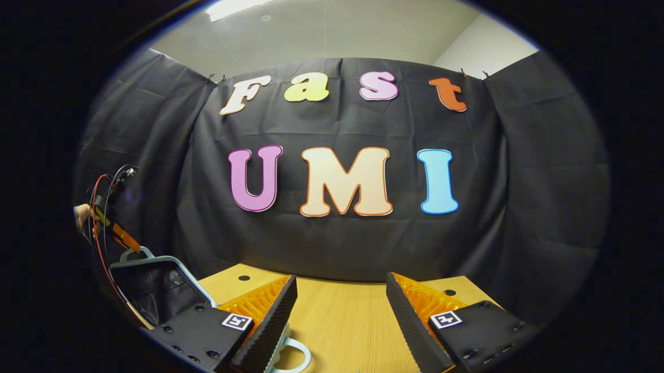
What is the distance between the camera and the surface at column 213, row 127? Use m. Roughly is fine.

0.82 m

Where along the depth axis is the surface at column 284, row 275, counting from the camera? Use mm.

692 mm

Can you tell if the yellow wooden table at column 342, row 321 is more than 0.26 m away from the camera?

yes

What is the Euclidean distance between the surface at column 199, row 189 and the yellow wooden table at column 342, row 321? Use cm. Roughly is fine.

94 cm

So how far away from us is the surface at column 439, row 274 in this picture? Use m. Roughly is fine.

0.62 m

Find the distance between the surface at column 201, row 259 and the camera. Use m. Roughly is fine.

0.73 m

